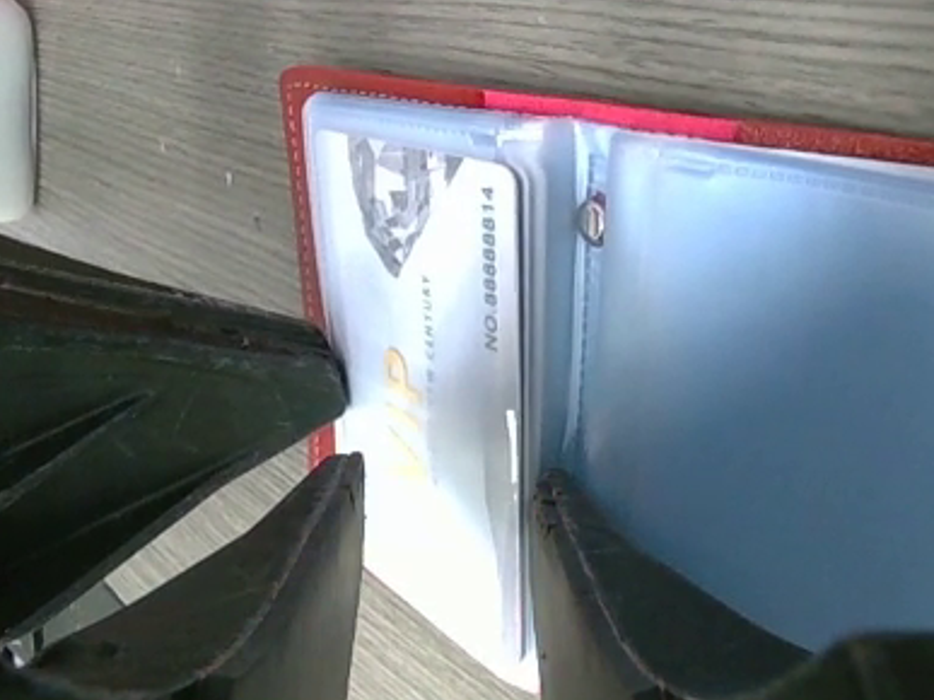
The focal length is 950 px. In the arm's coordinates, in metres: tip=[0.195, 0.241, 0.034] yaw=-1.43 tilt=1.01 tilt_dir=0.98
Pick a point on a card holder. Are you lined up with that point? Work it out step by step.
Card holder: pixel (882, 404)
Where the gripper would land, going straight down: (481, 470)
Error right in the image ≈ 0.062 m
Error up in the image ≈ 0.026 m
Image right, in the arm's axes = (cos(yaw), sin(yaw)) = (cos(-1.43), sin(-1.43)) = (0.140, -0.990)
Image up, in the arm's axes = (-sin(yaw), cos(yaw)) = (0.990, 0.140)
Move = error right · image right + error up · image up = 0.062 · (0.140, -0.990) + 0.026 · (0.990, 0.140) = (0.034, -0.058) m
Target = tip + move = (0.195, 0.241) + (0.034, -0.058) = (0.229, 0.183) m
Length of the move = √(0.034² + (-0.058)²) = 0.067 m
Lined up (within 0.02 m)? 0.067 ≥ 0.02, so no
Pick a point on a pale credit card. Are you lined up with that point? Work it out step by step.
Pale credit card: pixel (416, 223)
Where the gripper would land, going straight down: (481, 470)
Error right in the image ≈ -0.012 m
Error up in the image ≈ 0.039 m
Image right, in the arm's axes = (cos(yaw), sin(yaw)) = (cos(-1.43), sin(-1.43)) = (0.140, -0.990)
Image up, in the arm's axes = (-sin(yaw), cos(yaw)) = (0.990, 0.140)
Move = error right · image right + error up · image up = -0.012 · (0.140, -0.990) + 0.039 · (0.990, 0.140) = (0.037, 0.017) m
Target = tip + move = (0.195, 0.241) + (0.037, 0.017) = (0.232, 0.258) m
Length of the move = √(0.037² + 0.017²) = 0.041 m
Lined up (within 0.02 m)? 0.041 ≥ 0.02, so no
